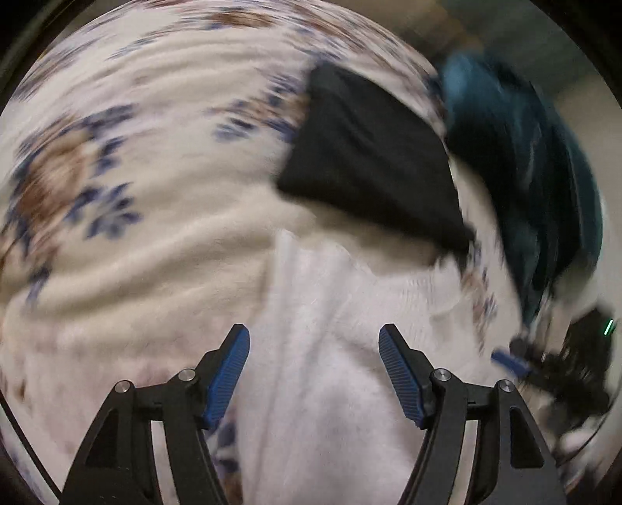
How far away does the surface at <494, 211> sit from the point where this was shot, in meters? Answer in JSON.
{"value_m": 0.420}
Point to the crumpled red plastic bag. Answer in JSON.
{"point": null}
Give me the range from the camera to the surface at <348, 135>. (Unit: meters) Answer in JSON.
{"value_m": 0.238}
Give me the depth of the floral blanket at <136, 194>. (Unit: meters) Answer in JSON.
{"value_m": 0.164}
